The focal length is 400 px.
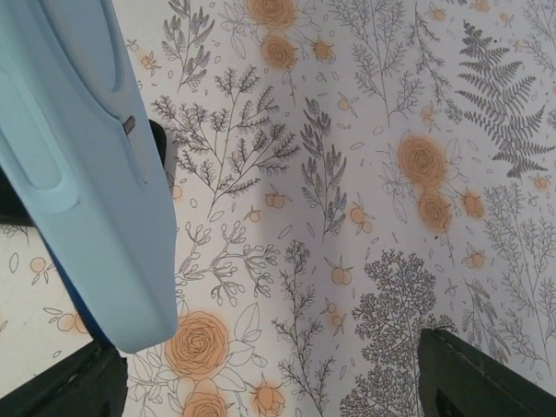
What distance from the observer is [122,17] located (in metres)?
0.276

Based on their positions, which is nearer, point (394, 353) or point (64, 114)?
point (64, 114)

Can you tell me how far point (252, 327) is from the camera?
0.812ft

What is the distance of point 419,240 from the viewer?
0.987ft

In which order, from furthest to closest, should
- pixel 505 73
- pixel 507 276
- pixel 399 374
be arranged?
pixel 505 73 > pixel 507 276 > pixel 399 374

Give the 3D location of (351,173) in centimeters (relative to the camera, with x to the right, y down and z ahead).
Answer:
(5.4, -2.6, 29.8)

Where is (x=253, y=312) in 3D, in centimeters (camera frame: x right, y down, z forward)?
(-1.6, 6.6, 25.0)

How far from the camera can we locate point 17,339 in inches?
8.21

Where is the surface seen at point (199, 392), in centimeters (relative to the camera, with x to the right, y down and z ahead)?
(-4.6, 10.8, 22.9)

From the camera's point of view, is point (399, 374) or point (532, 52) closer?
point (399, 374)

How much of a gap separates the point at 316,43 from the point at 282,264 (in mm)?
181

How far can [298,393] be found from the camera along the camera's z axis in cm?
24.5

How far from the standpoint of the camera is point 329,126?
0.303 meters

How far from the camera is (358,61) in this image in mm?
328

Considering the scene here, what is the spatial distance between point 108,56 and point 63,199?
0.152ft

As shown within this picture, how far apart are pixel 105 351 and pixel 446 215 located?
0.287 metres

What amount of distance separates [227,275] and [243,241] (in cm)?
2.5

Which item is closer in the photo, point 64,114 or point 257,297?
point 64,114

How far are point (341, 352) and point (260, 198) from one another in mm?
116

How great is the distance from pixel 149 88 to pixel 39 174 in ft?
0.736

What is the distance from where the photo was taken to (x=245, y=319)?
24.7cm

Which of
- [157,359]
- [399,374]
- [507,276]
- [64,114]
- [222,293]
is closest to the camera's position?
[64,114]

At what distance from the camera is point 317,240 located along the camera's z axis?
0.276m
